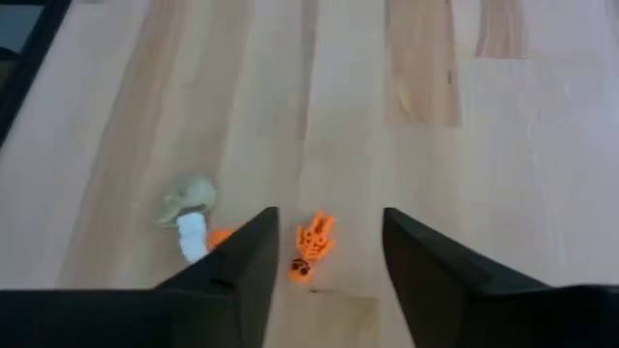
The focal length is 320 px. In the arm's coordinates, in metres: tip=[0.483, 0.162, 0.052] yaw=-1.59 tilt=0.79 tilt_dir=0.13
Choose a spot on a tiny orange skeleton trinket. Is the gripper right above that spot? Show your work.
Tiny orange skeleton trinket: pixel (314, 242)
Going straight down, the gripper lands at: (342, 252)
Gap right in the picture ~ -0.013 m
Gap up in the picture ~ 0.004 m
Picture right, in the arm's axes = (cos(yaw), sin(yaw)) = (cos(-1.59), sin(-1.59)) = (-0.019, -1.000)
Picture up, in the arm's axes = (-sin(yaw), cos(yaw)) = (1.000, -0.019)
Move = gap right * picture right + gap up * picture up = -0.013 * (-0.019, -1.000) + 0.004 * (1.000, -0.019) = (0.004, 0.013) m
New position = tip + move = (0.483, 0.162) + (0.004, 0.013) = (0.487, 0.175) m
Length of the move = sqrt(0.004**2 + 0.013**2) = 0.014 m
Lined up (within 0.02 m)? 0.014 < 0.02, so yes
